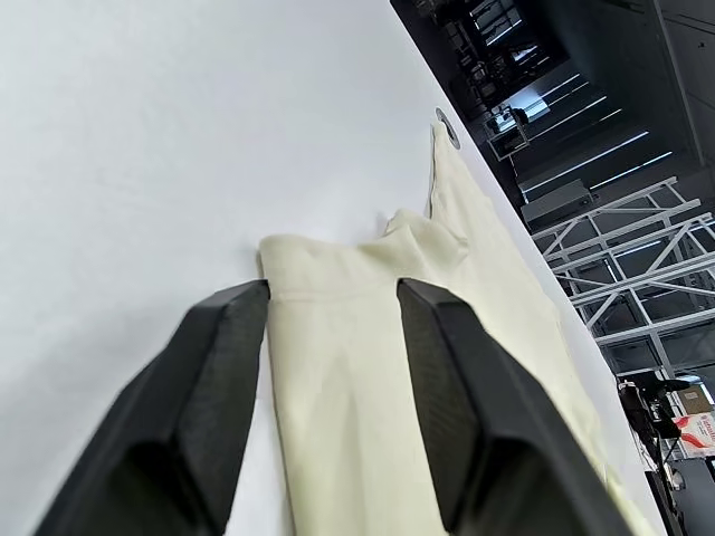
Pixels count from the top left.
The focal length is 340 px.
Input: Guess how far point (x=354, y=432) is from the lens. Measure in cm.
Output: about 11.8 cm
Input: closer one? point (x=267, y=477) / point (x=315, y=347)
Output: point (x=267, y=477)
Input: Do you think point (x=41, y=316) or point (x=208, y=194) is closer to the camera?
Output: point (x=41, y=316)
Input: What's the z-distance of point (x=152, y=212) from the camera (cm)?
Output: about 10.0 cm
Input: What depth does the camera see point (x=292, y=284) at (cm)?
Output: about 12.1 cm
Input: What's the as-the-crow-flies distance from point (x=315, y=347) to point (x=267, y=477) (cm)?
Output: about 4.1 cm
